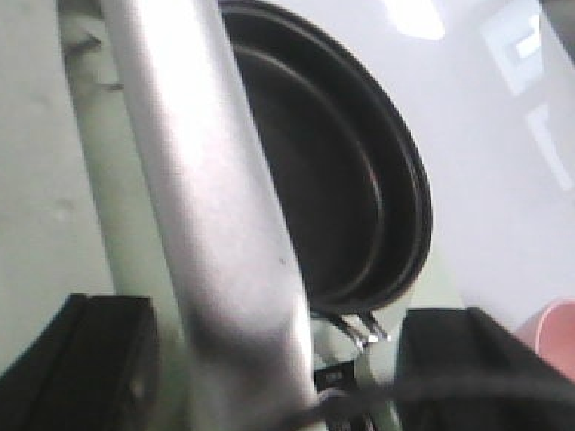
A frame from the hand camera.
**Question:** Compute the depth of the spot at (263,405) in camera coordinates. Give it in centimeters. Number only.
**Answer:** 15.6

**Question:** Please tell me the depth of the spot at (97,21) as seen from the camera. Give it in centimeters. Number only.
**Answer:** 19.6

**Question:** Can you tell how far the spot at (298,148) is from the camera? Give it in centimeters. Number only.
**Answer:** 36.2

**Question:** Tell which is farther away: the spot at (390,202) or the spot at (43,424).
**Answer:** spot at (390,202)

